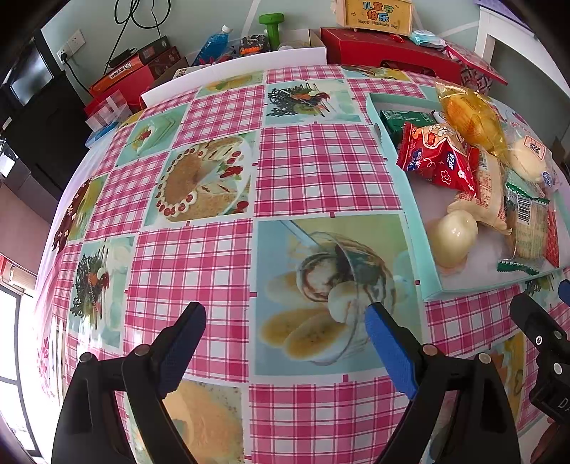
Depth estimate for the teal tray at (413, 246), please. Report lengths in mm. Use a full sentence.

The teal tray at (413, 246) is at a depth of 146 millimeters.

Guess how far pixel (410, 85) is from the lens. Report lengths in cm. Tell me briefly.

Pixel (410, 85) lies at roughly 24.0 centimeters from the camera.

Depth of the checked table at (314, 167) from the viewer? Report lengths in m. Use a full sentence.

The camera sees the checked table at (314, 167) at a depth of 0.193 meters.

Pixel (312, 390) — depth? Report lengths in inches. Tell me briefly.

The depth of pixel (312, 390) is 4.6 inches.

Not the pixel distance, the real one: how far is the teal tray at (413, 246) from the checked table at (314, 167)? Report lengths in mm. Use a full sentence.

The actual distance between the teal tray at (413, 246) and the checked table at (314, 167) is close to 111 millimeters.

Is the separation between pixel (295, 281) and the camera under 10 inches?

Yes

